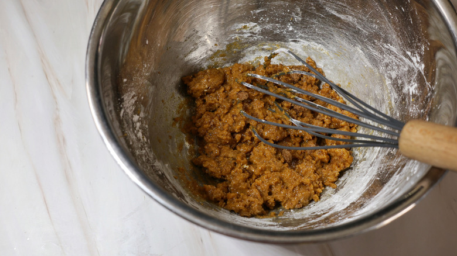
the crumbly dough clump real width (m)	0.12
